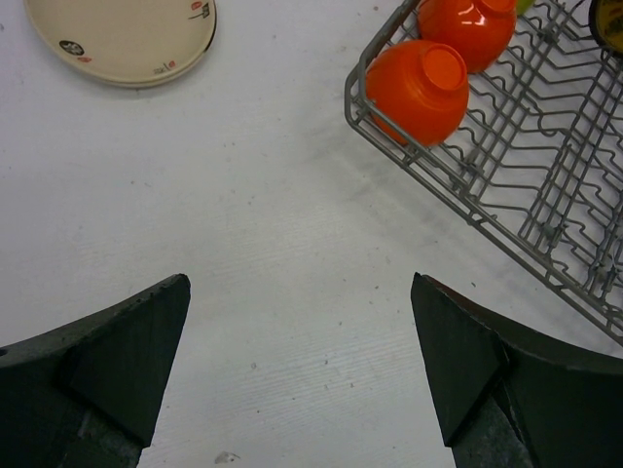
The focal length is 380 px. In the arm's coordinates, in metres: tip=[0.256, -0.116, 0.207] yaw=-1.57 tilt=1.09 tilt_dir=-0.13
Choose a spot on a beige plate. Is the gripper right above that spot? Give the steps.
Beige plate: pixel (128, 43)
Spot straight below the gripper: (250, 315)
Error right in the picture ≈ -0.121 m
Error up in the picture ≈ 0.239 m
Picture right, in the arm's axes = (cos(yaw), sin(yaw)) = (cos(-1.57), sin(-1.57)) = (0.001, -1.000)
Picture up, in the arm's axes = (-sin(yaw), cos(yaw)) = (1.000, 0.001)
Move = error right × picture right + error up × picture up = -0.121 × (0.001, -1.000) + 0.239 × (1.000, 0.001) = (0.239, 0.121) m
New position = tip + move = (0.256, -0.116) + (0.239, 0.121) = (0.495, 0.005) m
Length of the move = √(0.239² + 0.121²) = 0.268 m
Lined up (within 0.02 m)? 0.268 ≥ 0.02, so no
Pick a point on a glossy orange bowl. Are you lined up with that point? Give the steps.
Glossy orange bowl: pixel (474, 26)
Spot straight below the gripper: (250, 315)
Error right in the picture ≈ 0.208 m
Error up in the picture ≈ 0.287 m
Picture right, in the arm's axes = (cos(yaw), sin(yaw)) = (cos(-1.57), sin(-1.57)) = (0.001, -1.000)
Picture up, in the arm's axes = (-sin(yaw), cos(yaw)) = (1.000, 0.001)
Move = error right × picture right + error up × picture up = 0.208 × (0.001, -1.000) + 0.287 × (1.000, 0.001) = (0.287, -0.208) m
New position = tip + move = (0.256, -0.116) + (0.287, -0.208) = (0.543, -0.324) m
Length of the move = √(0.287² + (-0.208)²) = 0.354 m
Lined up (within 0.02 m)? 0.354 ≥ 0.02, so no
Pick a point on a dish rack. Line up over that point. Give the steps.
Dish rack: pixel (529, 170)
Spot straight below the gripper: (250, 315)
Error right in the picture ≈ 0.312 m
Error up in the picture ≈ 0.167 m
Picture right, in the arm's axes = (cos(yaw), sin(yaw)) = (cos(-1.57), sin(-1.57)) = (0.001, -1.000)
Picture up, in the arm's axes = (-sin(yaw), cos(yaw)) = (1.000, 0.001)
Move = error right × picture right + error up × picture up = 0.312 × (0.001, -1.000) + 0.167 × (1.000, 0.001) = (0.167, -0.312) m
New position = tip + move = (0.256, -0.116) + (0.167, -0.312) = (0.423, -0.428) m
Length of the move = √(0.167² + (-0.312)²) = 0.354 m
Lined up to begin with (within 0.02 m)? 0.354 ≥ 0.02, so no
